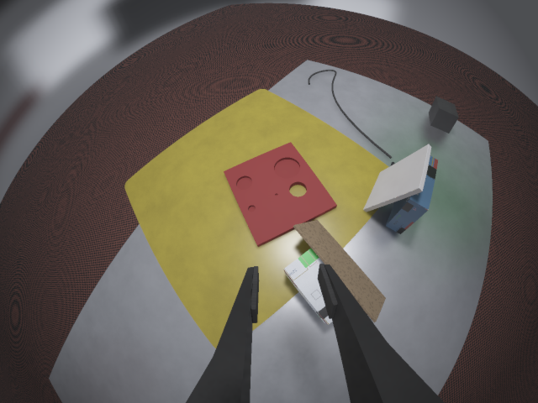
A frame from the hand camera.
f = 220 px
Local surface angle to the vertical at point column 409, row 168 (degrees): 24 deg
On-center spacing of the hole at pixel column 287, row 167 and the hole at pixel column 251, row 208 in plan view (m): 0.102 metres
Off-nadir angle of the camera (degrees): 29 deg
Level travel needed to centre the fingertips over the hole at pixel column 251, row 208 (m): 0.156 metres
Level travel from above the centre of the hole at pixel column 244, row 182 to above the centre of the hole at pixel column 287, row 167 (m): 0.084 metres
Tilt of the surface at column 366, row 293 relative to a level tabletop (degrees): 48 deg
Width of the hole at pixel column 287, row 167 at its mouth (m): 0.049 metres
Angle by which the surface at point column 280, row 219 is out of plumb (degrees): 90 deg
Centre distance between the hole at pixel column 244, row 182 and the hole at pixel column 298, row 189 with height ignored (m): 0.098 metres
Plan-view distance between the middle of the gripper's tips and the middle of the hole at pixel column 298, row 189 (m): 0.176 metres
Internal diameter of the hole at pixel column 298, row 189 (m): 0.030 metres
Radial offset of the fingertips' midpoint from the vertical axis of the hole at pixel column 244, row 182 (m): 0.210 metres
